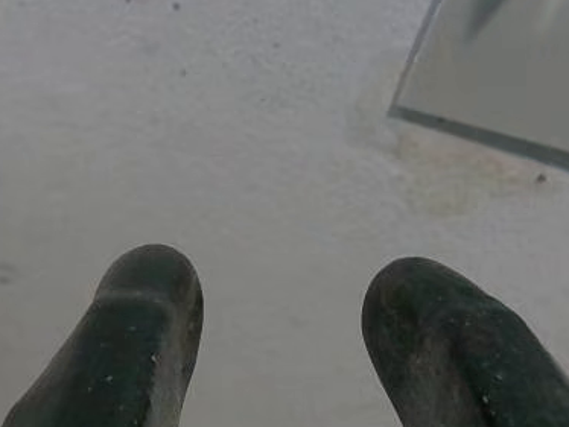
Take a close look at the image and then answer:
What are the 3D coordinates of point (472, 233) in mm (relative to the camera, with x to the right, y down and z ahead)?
(113, 12, 382)

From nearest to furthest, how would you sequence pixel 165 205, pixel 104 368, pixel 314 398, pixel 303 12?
pixel 104 368
pixel 303 12
pixel 165 205
pixel 314 398

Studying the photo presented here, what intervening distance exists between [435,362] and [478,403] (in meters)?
0.012

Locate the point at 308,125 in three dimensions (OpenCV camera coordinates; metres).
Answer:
(0.013, -0.049, 0.347)

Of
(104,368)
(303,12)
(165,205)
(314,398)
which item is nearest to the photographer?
(104,368)

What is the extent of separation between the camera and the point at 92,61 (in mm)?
327

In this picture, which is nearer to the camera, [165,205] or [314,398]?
[165,205]

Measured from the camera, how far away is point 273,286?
391 mm

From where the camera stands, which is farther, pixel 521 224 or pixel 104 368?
pixel 521 224

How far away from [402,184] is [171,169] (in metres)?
0.134

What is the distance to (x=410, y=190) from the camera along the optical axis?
1.207 feet

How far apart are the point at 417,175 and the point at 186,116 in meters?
0.136

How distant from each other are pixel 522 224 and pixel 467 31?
0.124 metres

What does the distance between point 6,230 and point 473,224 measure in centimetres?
28.2

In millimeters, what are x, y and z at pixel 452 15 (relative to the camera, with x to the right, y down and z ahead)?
(85, -100, 324)

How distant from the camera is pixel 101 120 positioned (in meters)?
0.340

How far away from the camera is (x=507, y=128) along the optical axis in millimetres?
351

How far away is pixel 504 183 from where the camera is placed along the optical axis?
0.368 m

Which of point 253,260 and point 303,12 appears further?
point 253,260

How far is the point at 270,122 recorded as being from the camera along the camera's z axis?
13.60 inches

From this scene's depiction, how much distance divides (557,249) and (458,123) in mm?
109

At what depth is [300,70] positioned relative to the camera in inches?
13.16

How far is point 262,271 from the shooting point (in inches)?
15.19
